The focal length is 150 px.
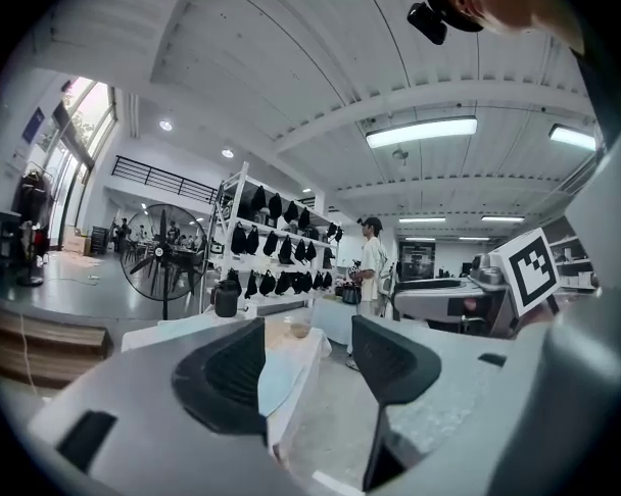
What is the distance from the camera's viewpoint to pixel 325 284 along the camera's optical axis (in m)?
2.32

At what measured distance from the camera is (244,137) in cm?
170.8

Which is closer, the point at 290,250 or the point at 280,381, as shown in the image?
the point at 280,381

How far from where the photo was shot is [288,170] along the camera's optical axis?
8.043 ft

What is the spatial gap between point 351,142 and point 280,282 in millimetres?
2118

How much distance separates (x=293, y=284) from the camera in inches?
72.52

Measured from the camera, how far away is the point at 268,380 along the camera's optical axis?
0.40 m

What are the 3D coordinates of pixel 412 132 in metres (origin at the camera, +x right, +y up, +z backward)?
(1.008, 1.141, -1.129)

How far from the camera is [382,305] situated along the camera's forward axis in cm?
153.0

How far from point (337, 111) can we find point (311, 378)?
225.6cm

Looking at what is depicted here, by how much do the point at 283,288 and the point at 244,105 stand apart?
7.464 ft

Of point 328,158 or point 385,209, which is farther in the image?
point 385,209

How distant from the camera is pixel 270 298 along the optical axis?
1606mm

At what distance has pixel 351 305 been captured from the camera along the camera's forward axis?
1742 millimetres

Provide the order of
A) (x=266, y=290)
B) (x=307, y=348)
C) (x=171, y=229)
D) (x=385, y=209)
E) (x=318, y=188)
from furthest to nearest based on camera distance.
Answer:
(x=385, y=209) → (x=318, y=188) → (x=266, y=290) → (x=171, y=229) → (x=307, y=348)

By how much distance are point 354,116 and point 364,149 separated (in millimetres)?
789

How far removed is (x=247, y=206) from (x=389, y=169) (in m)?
2.41

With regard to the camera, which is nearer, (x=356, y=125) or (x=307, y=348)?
(x=307, y=348)

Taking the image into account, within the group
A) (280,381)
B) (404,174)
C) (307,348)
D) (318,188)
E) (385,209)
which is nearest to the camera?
(280,381)

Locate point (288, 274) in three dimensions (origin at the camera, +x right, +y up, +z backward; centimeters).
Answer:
(-25.6, -30.5, -177.4)

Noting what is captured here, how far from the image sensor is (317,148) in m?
2.16

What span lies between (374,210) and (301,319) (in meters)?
3.57

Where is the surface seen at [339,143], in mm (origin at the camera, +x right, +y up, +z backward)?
(428, 1537, -1968)
